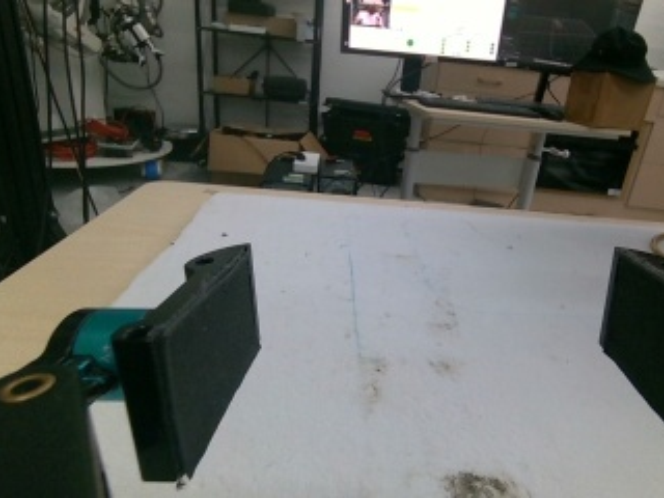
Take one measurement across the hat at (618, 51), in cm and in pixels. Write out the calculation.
Physical size ≈ 15.4 cm
Endpoints: (614, 72), (623, 27)
Apparent size = √((623 - 614)² + (72 - 27)²) = 46 px
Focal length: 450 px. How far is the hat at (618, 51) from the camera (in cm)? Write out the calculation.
Depth = focal length × physical size / apparent size = 450 × 15.4 / 46 = 150.7 cm
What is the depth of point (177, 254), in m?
0.32
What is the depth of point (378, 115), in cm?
266.9
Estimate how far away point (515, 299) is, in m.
0.32
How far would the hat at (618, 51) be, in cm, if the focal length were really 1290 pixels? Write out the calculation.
Depth = focal length × physical size / apparent size = 1290 × 15.4 / 46 = 431.9 cm
